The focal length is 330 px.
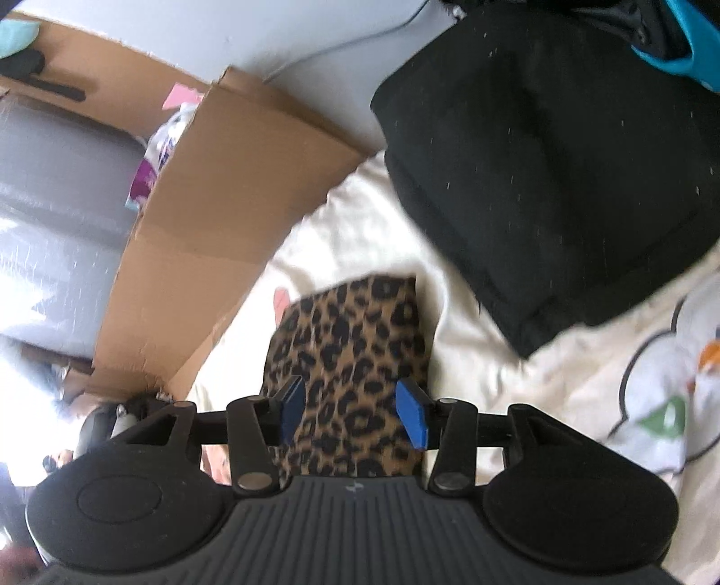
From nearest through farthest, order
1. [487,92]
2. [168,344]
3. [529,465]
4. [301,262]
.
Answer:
1. [529,465]
2. [487,92]
3. [301,262]
4. [168,344]

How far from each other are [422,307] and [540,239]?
0.395ft

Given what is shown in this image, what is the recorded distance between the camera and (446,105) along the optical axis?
0.701 ft

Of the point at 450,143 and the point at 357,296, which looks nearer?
the point at 450,143

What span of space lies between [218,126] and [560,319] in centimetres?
33.9

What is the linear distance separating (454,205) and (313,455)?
243 mm

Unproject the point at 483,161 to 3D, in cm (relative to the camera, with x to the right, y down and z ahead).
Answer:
(8.6, -10.4, 20.4)

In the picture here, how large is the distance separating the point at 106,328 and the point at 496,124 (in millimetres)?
728

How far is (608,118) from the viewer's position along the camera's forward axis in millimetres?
135

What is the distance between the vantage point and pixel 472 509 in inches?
1.95

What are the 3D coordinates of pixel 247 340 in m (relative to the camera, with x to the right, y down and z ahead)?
(-0.170, 0.044, 0.479)

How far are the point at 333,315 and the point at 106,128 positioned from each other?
49.5 cm

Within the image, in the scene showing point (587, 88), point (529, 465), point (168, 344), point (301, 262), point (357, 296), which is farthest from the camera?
point (168, 344)

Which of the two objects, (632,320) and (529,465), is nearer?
(529,465)

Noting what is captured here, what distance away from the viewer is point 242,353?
480mm

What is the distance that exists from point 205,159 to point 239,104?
7.5 centimetres

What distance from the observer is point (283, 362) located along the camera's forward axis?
1.111ft

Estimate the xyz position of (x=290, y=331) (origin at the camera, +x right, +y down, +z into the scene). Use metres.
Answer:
(-0.076, 0.022, 0.351)

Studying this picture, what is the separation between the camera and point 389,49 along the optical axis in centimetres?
24.4

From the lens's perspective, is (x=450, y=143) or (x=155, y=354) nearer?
(x=450, y=143)

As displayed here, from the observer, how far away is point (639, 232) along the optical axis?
128 millimetres

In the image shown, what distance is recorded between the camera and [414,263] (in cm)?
28.6

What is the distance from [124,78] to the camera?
0.32 m
